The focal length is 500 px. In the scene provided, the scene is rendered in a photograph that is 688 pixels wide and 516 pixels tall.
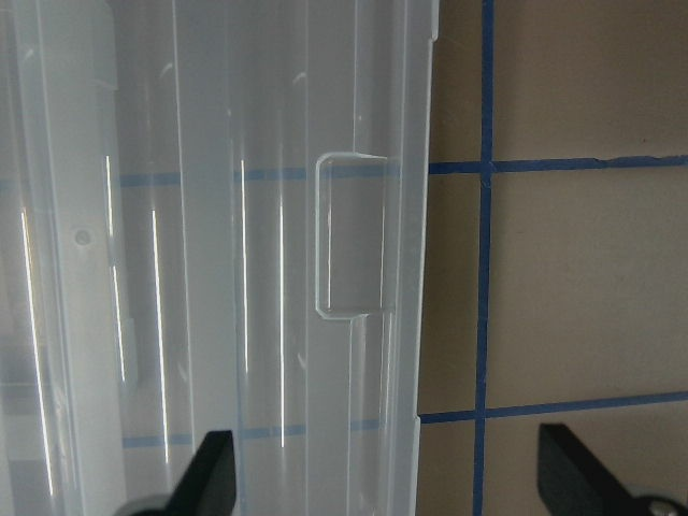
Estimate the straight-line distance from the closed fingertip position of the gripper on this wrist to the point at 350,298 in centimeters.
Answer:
29.6

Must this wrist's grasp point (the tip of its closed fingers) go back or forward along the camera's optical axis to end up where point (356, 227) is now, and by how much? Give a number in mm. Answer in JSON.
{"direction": "forward", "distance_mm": 283}

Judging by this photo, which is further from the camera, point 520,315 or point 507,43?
point 520,315

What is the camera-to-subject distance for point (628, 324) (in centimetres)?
48.7

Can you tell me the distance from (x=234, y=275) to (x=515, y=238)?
256mm

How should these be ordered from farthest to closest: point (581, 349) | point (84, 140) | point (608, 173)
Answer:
point (581, 349), point (608, 173), point (84, 140)

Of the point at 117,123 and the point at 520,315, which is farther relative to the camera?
the point at 520,315

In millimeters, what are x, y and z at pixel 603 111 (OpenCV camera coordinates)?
(229, -131, 444)

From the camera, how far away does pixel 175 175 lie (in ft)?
1.37

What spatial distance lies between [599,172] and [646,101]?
0.07 metres

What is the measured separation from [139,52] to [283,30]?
116 millimetres

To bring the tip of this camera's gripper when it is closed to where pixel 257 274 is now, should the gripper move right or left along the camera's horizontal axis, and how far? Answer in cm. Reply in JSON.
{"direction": "left", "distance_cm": 9.0}

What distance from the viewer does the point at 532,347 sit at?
0.48 metres

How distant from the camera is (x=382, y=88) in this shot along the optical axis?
16.60 inches

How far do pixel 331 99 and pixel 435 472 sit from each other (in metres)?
0.37

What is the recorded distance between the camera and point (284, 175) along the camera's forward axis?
1.403ft

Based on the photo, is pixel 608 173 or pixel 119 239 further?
pixel 608 173

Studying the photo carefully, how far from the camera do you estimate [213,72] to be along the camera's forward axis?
0.41 m

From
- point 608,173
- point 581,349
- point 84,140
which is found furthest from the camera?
point 581,349

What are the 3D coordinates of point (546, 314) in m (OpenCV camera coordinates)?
(0.191, 0.054, 0.477)

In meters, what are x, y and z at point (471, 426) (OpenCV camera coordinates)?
(0.123, 0.166, 0.492)

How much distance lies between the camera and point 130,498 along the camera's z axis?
46.8 centimetres

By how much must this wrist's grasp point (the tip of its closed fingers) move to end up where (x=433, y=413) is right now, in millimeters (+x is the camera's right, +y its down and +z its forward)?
(73, 93, 326)

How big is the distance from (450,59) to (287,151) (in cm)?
15.8

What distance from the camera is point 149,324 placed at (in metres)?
0.44

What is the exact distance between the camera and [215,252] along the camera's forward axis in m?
0.43

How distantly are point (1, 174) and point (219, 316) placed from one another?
209mm
